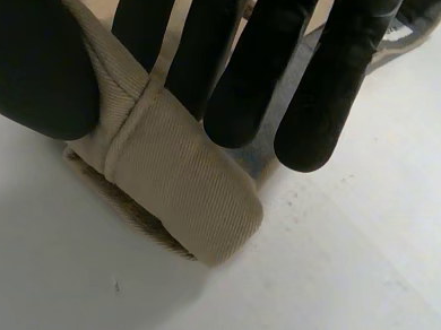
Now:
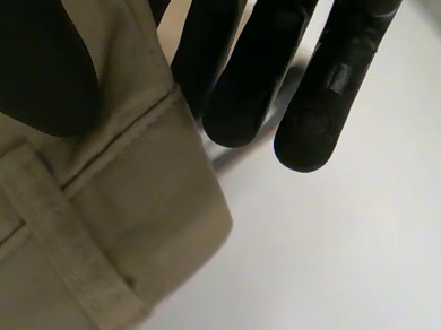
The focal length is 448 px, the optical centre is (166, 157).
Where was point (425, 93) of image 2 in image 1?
out of view
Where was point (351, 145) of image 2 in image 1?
out of view
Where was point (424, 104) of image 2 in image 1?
out of view
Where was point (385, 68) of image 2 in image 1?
out of view
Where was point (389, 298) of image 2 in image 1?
out of view
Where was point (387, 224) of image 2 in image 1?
out of view
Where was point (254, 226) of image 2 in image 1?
out of view
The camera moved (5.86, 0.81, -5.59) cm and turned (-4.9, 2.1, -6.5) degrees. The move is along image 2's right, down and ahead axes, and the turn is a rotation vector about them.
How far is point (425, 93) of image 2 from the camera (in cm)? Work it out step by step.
In image 1: out of view, so can't triangulate
Depth ≈ 45.8 cm
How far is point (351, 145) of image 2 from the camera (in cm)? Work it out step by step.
In image 1: out of view, so can't triangulate
Depth ≈ 34.3 cm
